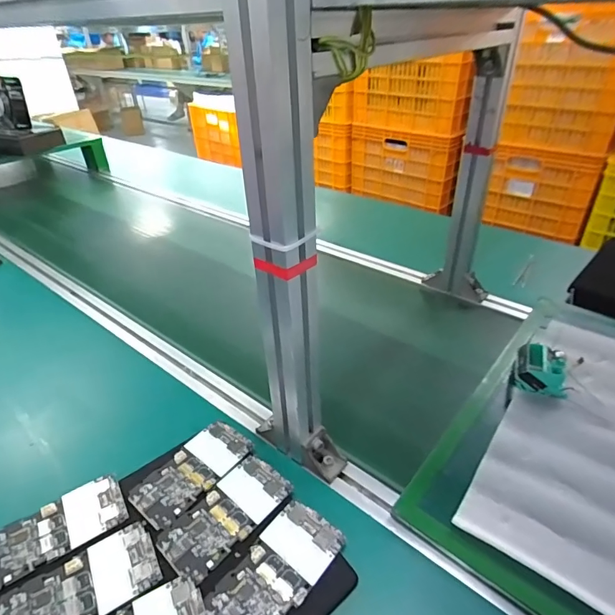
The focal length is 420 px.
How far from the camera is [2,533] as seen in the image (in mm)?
424

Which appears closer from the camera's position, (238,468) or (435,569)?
(435,569)

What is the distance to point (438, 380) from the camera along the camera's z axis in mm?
588

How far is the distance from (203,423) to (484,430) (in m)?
0.350

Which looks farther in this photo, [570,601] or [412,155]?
[412,155]

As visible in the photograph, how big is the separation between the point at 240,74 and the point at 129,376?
1.649 ft

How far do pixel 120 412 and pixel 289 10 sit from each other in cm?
53.3

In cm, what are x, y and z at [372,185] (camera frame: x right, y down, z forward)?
(30.0, -56.2, 195.3)

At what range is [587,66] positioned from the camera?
118.3 centimetres

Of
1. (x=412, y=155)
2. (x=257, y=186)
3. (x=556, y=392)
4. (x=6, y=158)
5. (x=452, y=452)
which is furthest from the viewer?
(x=412, y=155)

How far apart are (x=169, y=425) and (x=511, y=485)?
42.0 centimetres

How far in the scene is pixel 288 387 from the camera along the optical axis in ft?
1.379

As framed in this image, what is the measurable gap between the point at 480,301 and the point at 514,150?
1.043m

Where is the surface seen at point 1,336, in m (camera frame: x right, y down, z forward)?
(-0.542, 0.051, 0.749)

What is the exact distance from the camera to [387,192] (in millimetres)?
1922

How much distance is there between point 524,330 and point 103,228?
3.985 ft

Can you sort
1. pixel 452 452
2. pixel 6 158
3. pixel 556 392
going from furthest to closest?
pixel 6 158 > pixel 556 392 > pixel 452 452

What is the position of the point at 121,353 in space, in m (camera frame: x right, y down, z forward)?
(-0.301, 0.075, 0.681)

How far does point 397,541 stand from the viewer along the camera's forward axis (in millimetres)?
414

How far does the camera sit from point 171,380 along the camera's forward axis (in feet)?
2.038

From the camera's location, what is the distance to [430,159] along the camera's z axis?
1.670 meters

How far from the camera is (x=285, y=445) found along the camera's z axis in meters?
0.488

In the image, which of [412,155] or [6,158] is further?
[412,155]
